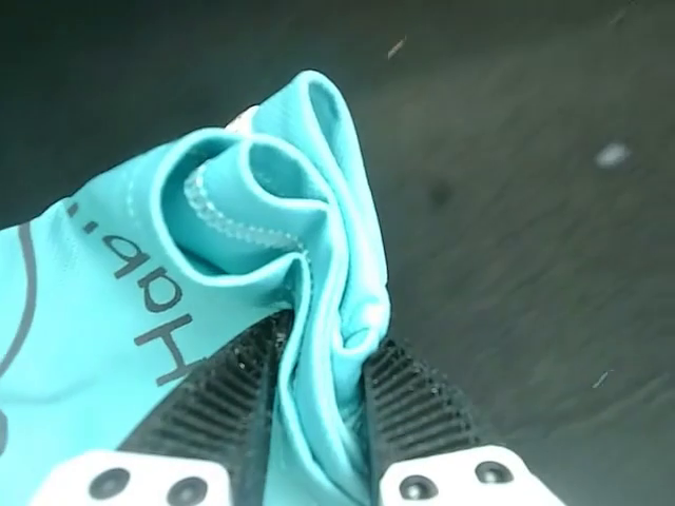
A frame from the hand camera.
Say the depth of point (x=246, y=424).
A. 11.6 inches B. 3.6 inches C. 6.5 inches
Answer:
B.
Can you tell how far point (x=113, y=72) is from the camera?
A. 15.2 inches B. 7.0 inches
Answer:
B.
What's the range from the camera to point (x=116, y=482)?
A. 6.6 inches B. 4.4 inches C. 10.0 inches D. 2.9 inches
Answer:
D.
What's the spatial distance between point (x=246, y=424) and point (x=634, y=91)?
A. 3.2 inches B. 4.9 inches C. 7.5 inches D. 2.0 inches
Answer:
C.
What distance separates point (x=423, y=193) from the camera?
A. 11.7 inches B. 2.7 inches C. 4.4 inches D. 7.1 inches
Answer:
D.
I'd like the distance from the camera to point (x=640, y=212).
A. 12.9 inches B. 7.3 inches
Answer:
B.
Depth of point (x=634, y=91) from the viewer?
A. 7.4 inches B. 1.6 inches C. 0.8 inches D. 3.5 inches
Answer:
A.
